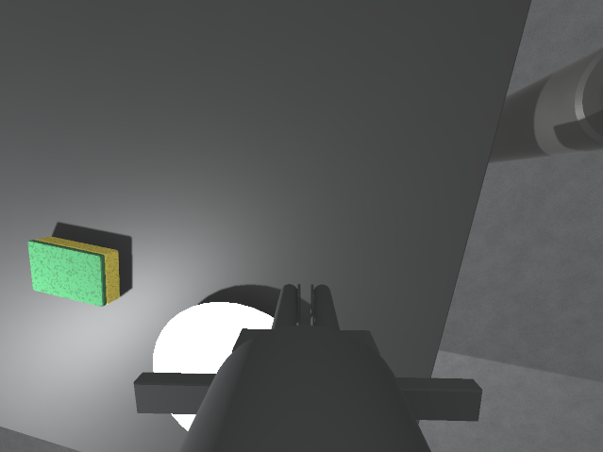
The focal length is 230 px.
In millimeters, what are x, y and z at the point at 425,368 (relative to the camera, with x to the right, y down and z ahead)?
(151, 175, 284)

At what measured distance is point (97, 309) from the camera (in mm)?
348

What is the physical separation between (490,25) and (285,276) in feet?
1.05

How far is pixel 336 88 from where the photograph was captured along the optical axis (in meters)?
0.24

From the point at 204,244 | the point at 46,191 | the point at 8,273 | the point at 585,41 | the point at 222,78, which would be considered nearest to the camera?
the point at 222,78

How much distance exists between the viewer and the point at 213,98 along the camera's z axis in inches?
10.38

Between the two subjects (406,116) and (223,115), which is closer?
(406,116)

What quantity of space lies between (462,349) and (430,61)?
3.622 feet

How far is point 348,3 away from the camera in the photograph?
0.743ft

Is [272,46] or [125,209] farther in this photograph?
[125,209]

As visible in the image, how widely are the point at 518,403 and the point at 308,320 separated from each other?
1.24 meters

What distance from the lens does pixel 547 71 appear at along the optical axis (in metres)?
0.73

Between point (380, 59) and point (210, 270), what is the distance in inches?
12.11

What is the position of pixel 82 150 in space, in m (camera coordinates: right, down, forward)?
(-0.286, -0.098, 0.302)

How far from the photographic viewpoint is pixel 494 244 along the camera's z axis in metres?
0.85

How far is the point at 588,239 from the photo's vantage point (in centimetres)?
79.7

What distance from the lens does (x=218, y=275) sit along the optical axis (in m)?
0.30

